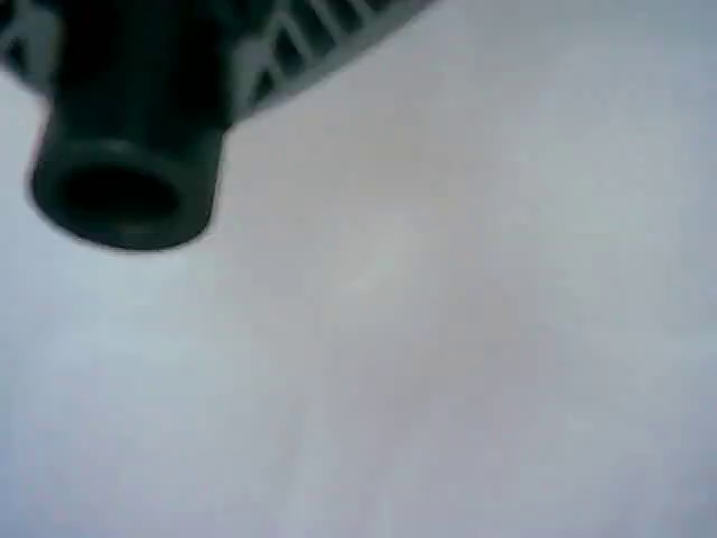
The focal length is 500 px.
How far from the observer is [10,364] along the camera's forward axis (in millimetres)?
192

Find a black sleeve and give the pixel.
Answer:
(123, 167)
